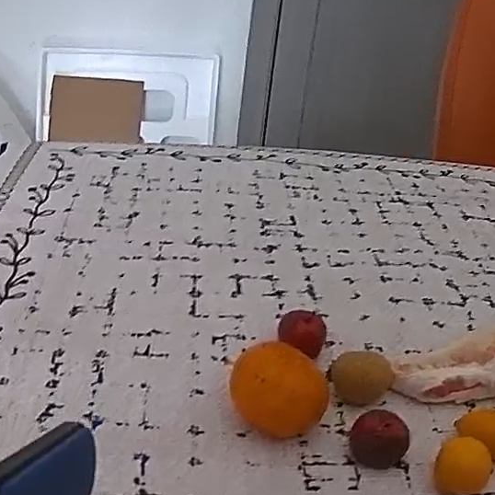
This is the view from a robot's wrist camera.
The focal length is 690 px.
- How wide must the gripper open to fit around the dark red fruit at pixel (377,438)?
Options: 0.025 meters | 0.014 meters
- 0.025 meters
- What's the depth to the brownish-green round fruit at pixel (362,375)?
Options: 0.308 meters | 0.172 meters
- 0.308 meters
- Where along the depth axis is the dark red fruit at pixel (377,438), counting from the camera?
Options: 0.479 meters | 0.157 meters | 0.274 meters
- 0.274 meters
